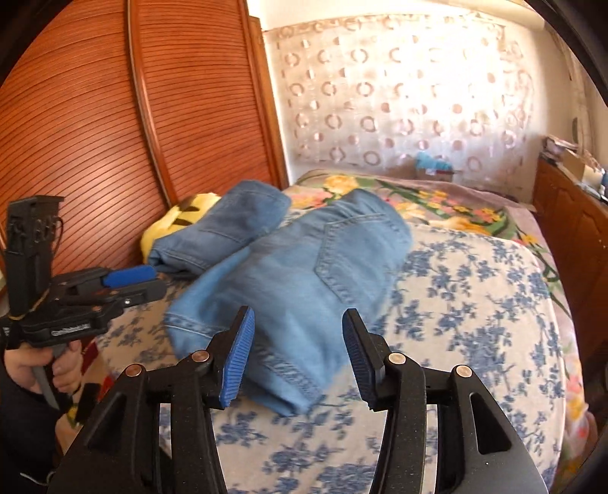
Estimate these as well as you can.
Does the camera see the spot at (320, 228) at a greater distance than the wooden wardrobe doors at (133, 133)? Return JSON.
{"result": false}
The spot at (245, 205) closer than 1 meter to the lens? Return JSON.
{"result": true}
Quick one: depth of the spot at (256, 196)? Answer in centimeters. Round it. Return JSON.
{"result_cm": 46}
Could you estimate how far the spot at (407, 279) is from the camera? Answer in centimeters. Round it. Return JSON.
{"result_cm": 29}
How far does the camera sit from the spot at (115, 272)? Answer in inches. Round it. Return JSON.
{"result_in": 7}
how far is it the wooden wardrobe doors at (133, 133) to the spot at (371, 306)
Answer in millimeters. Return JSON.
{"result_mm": 937}
